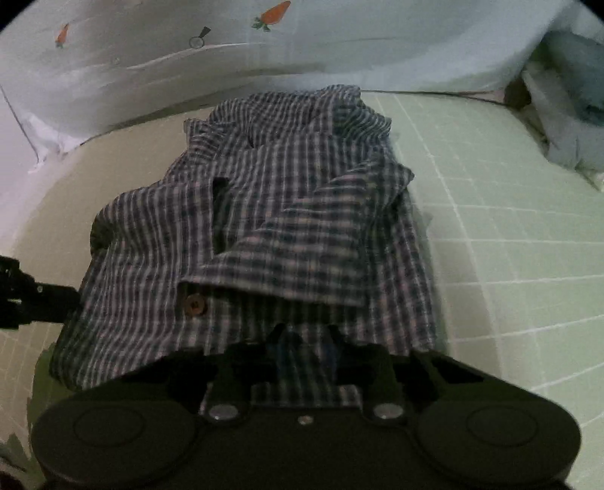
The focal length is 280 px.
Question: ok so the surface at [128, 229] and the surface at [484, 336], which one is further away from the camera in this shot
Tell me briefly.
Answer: The more distant is the surface at [128, 229].

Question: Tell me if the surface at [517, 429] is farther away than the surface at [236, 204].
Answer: No.

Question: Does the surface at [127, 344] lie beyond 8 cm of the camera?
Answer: Yes.

